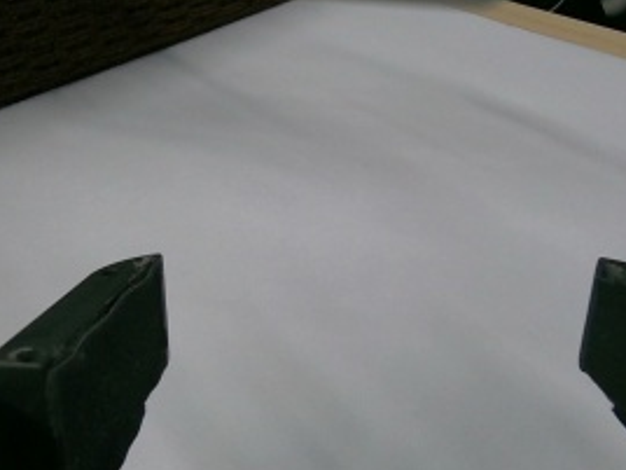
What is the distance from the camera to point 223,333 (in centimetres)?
22.5

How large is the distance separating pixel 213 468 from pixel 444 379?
0.094 metres

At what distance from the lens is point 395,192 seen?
0.282 meters

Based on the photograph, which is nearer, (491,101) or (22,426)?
(22,426)

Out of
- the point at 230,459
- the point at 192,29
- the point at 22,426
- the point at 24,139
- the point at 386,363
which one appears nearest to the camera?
the point at 22,426

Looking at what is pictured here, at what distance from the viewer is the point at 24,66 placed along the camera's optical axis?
36.9 centimetres

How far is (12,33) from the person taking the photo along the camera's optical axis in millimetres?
354

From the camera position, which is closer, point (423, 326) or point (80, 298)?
point (80, 298)

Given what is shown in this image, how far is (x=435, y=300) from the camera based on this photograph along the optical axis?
0.229 m

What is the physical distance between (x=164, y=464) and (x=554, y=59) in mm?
372

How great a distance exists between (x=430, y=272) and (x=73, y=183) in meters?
0.219

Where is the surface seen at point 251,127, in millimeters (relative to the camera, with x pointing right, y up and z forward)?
(-41, 71, 339)

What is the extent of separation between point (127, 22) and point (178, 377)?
306 millimetres

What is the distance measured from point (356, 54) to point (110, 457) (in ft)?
1.239

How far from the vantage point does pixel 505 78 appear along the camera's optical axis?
362 mm

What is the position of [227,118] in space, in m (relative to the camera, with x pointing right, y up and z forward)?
(-0.058, 0.080, 0.349)

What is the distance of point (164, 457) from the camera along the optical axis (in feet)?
0.617

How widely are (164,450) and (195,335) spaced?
0.051m

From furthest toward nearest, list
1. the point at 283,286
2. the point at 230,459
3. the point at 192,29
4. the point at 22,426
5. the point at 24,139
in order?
the point at 192,29
the point at 24,139
the point at 283,286
the point at 230,459
the point at 22,426

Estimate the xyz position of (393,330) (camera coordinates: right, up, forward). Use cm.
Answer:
(3.5, -4.2, 21.9)

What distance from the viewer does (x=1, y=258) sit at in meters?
0.270

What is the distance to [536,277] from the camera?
23.4 cm

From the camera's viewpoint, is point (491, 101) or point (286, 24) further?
point (286, 24)
